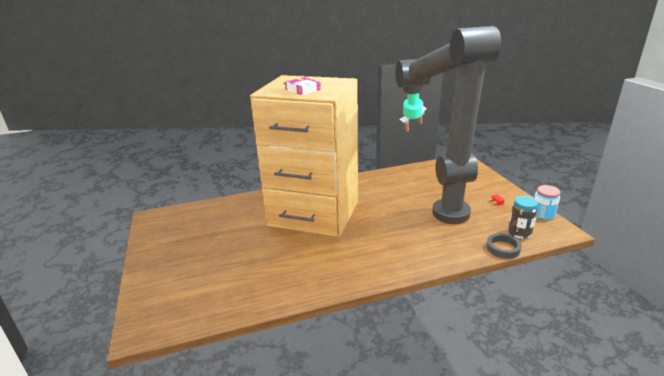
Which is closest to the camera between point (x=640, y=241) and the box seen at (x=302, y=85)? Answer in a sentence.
The closer one is the box seen at (x=302, y=85).

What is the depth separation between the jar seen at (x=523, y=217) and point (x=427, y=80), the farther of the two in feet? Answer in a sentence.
Depth difference is 0.8 feet.

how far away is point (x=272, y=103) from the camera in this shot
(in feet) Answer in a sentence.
Its depth is about 4.1 feet.

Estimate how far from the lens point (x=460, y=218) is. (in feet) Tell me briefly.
Close to 4.8 feet.

